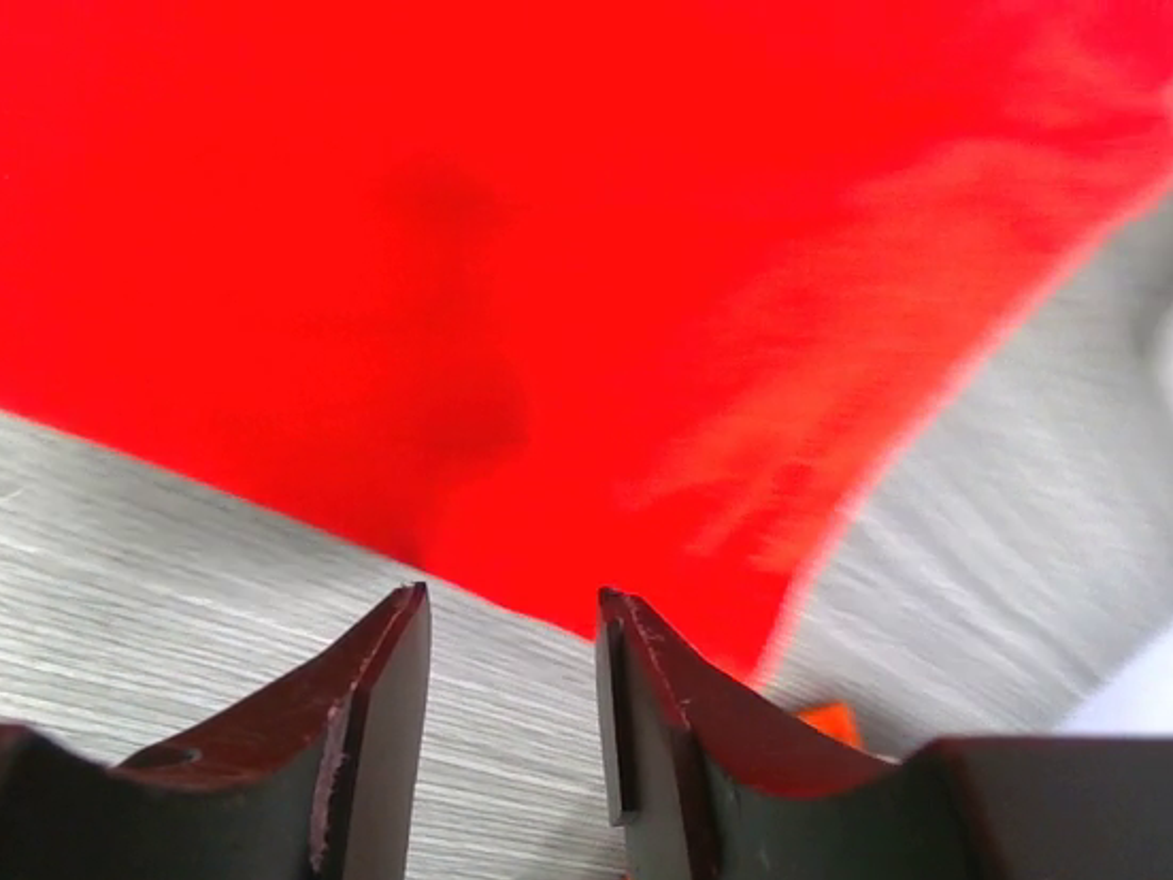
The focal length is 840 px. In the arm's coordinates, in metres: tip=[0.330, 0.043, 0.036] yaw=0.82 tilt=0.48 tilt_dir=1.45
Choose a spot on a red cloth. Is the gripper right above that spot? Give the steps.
Red cloth: pixel (554, 299)
Going straight down, the gripper lands at: (477, 547)
Gap right in the picture ≈ 0.015 m
Gap up in the picture ≈ 0.048 m
Picture right, in the arm's axes = (cos(yaw), sin(yaw)) = (cos(0.82), sin(0.82)) = (0.682, 0.731)
Picture up, in the arm's axes = (-sin(yaw), cos(yaw)) = (-0.731, 0.682)
Move = gap right × picture right + gap up × picture up = 0.015 × (0.682, 0.731) + 0.048 × (-0.731, 0.682) = (-0.025, 0.044) m
Target = tip + move = (0.330, 0.043) + (-0.025, 0.044) = (0.305, 0.087) m
Length of the move = √((-0.025)² + 0.044²) = 0.051 m
Lined up (within 0.02 m)? 0.051 ≥ 0.02, so no
